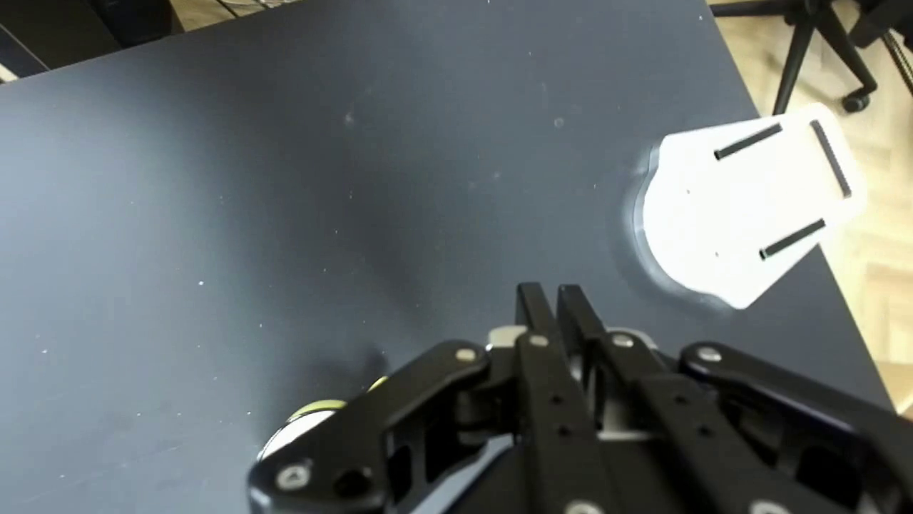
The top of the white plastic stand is 3.6 cm above the work surface.
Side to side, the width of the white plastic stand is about 17.4 cm.
